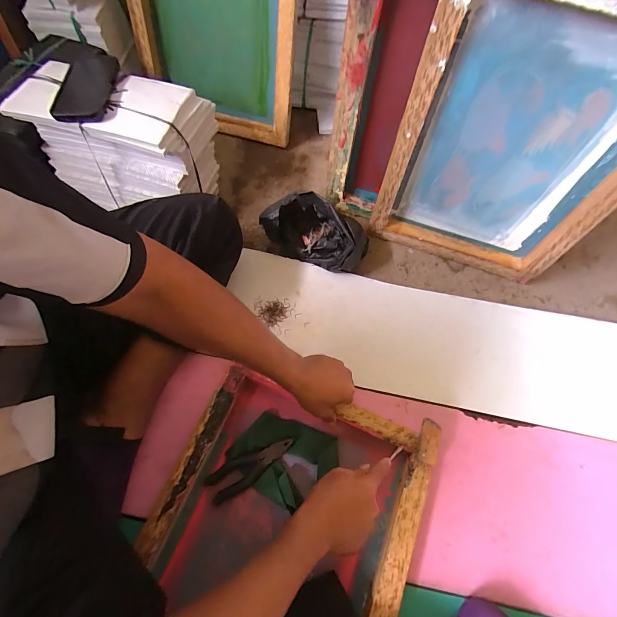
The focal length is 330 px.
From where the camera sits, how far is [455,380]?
0.616 metres

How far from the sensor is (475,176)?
0.587 metres

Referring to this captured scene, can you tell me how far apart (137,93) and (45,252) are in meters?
0.483

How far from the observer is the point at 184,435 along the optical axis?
22.33 inches

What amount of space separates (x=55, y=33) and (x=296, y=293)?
0.726 metres

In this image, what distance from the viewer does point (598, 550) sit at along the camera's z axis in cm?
50.8

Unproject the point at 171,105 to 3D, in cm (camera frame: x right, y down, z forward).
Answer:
(-23.9, -35.3, 57.3)

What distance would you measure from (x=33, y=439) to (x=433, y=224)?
0.735 metres

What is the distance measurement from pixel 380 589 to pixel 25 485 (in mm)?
457

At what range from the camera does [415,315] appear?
2.194 feet

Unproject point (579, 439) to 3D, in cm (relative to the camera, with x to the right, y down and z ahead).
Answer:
(47.7, 23.2, 58.0)

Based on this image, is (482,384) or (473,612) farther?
(482,384)

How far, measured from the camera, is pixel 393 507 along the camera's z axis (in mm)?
513

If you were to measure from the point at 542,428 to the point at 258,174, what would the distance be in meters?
0.792

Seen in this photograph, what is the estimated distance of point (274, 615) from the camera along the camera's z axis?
0.336 m

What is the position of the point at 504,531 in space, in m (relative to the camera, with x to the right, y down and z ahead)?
(0.313, 0.356, 0.527)

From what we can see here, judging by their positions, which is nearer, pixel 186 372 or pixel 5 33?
pixel 186 372

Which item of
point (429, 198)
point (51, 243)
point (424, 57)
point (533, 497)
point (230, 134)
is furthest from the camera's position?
point (230, 134)

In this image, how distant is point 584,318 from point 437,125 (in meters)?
0.494

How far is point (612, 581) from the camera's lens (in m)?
0.487

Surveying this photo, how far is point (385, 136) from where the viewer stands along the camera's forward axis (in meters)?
0.700

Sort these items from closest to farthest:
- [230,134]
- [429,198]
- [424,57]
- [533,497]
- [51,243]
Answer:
[51,243] < [424,57] < [533,497] < [429,198] < [230,134]
